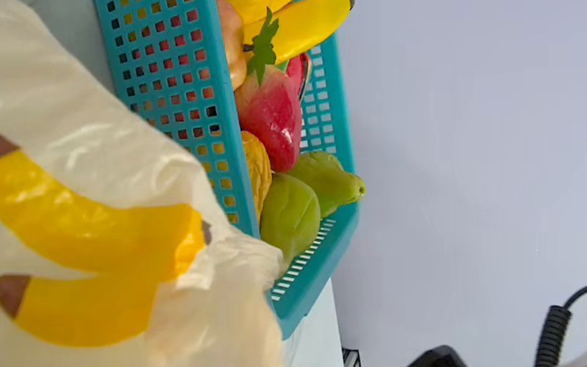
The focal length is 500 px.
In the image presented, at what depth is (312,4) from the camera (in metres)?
0.39

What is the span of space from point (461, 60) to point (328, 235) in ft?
1.19

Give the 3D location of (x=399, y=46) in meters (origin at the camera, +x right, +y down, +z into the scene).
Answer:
(0.144, -0.180, 0.740)

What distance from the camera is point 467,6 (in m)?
0.70

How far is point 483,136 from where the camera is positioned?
0.73 m

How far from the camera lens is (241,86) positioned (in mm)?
330

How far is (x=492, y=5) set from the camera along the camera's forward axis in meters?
0.69

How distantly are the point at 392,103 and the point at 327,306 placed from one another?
0.29 m

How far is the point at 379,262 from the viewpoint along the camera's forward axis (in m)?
0.81

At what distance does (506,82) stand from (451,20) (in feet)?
0.35

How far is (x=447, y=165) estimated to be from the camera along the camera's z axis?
2.468 feet

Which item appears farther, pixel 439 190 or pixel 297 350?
pixel 439 190

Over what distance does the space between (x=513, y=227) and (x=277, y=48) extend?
50.3cm

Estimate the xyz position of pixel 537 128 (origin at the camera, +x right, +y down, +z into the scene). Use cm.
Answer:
(31.4, -6.6, 70.7)

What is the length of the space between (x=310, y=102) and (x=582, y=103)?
38.3cm

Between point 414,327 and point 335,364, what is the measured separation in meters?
0.14

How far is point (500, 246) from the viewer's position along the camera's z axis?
75.0 cm

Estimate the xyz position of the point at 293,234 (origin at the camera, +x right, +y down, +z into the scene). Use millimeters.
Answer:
(-3, 36, 380)

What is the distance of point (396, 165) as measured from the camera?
77.5cm
